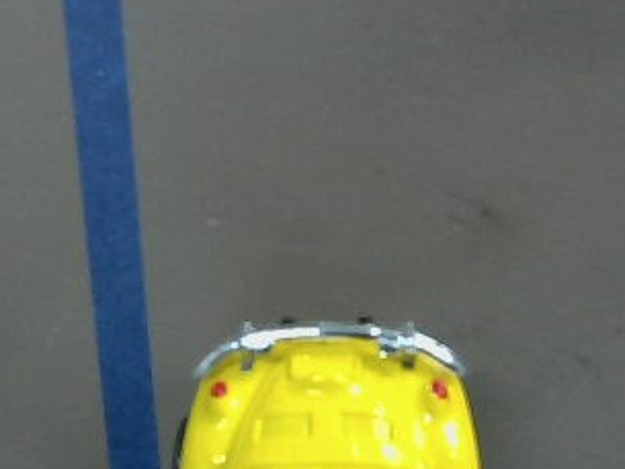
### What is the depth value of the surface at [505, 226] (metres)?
0.17 metres

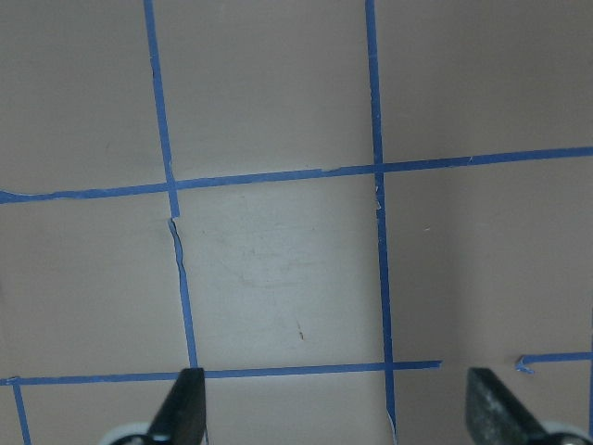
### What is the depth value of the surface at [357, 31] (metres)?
0.46 metres

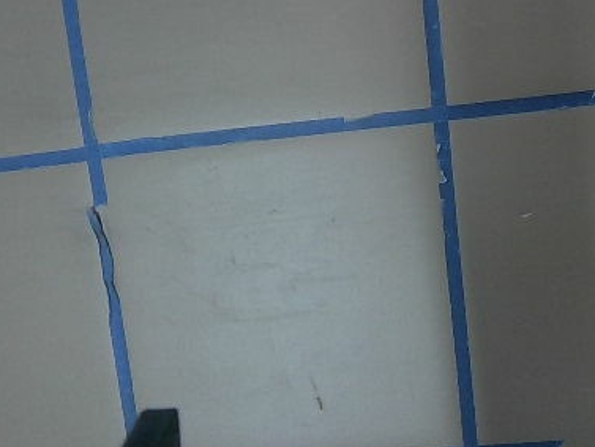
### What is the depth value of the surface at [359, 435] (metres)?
0.53 metres

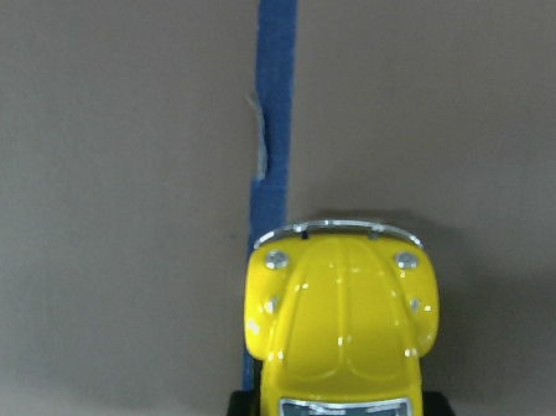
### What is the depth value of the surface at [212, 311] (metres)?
0.17 metres

